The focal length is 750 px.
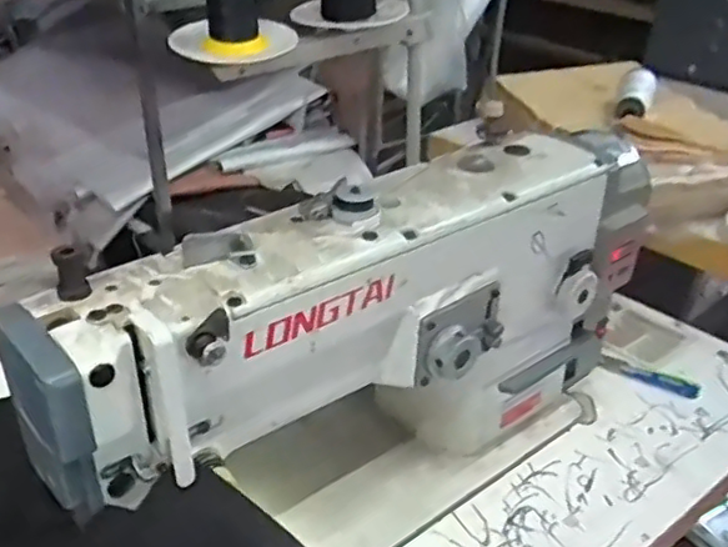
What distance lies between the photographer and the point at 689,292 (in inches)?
44.06

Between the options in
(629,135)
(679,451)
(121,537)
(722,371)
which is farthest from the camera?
(629,135)

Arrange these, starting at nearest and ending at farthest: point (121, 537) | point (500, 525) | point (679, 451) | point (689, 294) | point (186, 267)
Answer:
point (121, 537)
point (186, 267)
point (500, 525)
point (679, 451)
point (689, 294)

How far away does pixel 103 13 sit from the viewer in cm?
200.7

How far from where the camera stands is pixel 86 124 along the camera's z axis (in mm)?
1704

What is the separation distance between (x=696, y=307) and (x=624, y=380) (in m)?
0.491

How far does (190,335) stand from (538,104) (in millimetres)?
829

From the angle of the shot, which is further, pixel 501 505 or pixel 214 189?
pixel 214 189

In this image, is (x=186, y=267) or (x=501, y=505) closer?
(x=186, y=267)

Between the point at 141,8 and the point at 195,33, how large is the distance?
0.721 metres

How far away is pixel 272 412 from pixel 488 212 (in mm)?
195

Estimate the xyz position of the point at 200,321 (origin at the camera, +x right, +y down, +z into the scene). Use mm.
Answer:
(-86, 25, 390)

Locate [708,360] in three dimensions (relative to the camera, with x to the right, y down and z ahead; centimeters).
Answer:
(33.5, 8.6, 75.1)

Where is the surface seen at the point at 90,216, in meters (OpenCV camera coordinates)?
(-0.609, -0.125, 1.668)

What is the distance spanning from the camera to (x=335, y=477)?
0.608 meters

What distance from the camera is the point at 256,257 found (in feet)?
1.442

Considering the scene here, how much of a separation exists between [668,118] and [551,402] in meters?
0.489

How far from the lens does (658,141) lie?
839 mm

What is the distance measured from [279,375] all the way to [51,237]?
142.3 centimetres

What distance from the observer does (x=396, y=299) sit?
1.603 feet

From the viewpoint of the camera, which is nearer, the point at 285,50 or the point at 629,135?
the point at 285,50

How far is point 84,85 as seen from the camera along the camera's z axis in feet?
5.818

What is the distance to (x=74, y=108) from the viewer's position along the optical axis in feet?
5.784
